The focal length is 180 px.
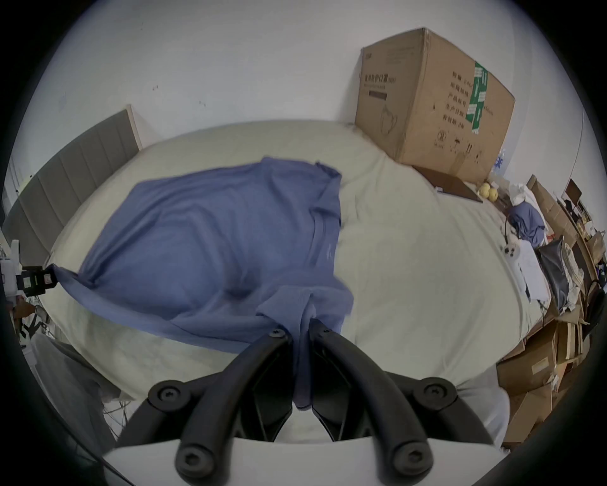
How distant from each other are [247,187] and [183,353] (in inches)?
12.44

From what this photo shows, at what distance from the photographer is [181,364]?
0.482ft

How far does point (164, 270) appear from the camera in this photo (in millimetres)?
214

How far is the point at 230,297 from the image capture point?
201mm

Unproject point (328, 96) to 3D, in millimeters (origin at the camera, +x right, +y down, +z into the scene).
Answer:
(146, -841, 803)

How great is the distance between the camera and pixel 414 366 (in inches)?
6.18

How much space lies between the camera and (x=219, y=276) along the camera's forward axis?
0.710 ft

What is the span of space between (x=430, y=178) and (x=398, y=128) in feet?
0.666

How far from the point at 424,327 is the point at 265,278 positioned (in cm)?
22.3

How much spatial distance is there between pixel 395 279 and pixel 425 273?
61 millimetres

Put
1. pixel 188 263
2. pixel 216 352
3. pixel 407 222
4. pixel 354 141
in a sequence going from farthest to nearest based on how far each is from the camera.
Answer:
pixel 354 141, pixel 407 222, pixel 188 263, pixel 216 352

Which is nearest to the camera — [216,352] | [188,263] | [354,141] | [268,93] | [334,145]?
[216,352]

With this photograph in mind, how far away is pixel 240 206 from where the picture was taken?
30.2 cm

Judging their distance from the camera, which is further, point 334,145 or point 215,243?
point 334,145

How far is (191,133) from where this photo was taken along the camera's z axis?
0.835m

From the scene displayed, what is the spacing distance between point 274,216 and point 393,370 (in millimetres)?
277

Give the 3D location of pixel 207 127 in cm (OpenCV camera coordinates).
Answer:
(-60.2, -73.1, 87.3)

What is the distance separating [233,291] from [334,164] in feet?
1.343

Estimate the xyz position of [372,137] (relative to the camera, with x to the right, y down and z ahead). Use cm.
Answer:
(31.6, -48.1, 68.9)

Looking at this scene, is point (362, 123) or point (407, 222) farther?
point (362, 123)

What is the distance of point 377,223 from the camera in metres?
0.313

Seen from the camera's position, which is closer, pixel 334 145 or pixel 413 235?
pixel 413 235

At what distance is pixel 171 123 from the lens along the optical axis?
79.7 cm
